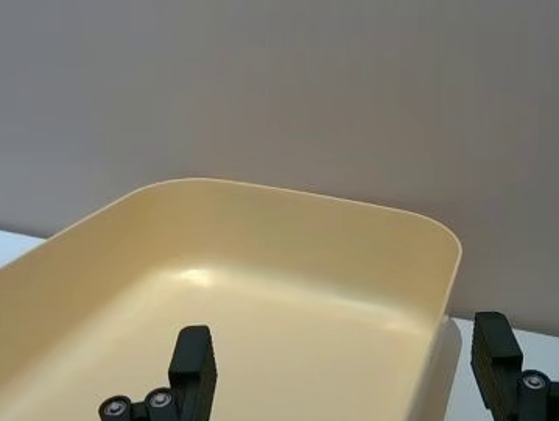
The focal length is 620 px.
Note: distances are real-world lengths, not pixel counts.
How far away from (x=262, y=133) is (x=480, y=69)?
0.524 ft

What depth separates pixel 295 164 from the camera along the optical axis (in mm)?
447

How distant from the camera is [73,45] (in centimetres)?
47.4

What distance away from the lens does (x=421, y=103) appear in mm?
390

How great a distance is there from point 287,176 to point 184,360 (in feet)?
0.97

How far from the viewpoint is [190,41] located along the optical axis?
1.426 feet

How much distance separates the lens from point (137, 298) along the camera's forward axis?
1.520 ft

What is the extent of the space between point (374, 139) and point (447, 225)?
0.259ft

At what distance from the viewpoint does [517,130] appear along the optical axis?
1.220ft

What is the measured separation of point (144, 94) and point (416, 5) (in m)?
0.21

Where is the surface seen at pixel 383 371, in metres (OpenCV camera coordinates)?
(0.067, 0.103, 0.387)

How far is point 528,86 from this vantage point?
1.175ft

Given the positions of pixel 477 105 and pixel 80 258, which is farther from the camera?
pixel 80 258

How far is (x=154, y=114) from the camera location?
47.5 centimetres

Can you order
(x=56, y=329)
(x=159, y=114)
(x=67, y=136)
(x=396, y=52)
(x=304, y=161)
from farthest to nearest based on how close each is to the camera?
(x=67, y=136)
(x=159, y=114)
(x=304, y=161)
(x=56, y=329)
(x=396, y=52)

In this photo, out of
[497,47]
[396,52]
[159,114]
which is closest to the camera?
[497,47]

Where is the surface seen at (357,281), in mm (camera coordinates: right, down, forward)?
(58, 52, 447)

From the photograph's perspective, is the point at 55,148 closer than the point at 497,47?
No

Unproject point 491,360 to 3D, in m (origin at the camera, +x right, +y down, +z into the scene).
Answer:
(0.056, 0.040, 0.158)

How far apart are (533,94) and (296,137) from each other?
0.16 metres

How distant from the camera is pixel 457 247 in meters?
0.37

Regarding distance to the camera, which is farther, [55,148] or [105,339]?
[55,148]

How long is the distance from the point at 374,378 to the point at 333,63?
0.20 metres
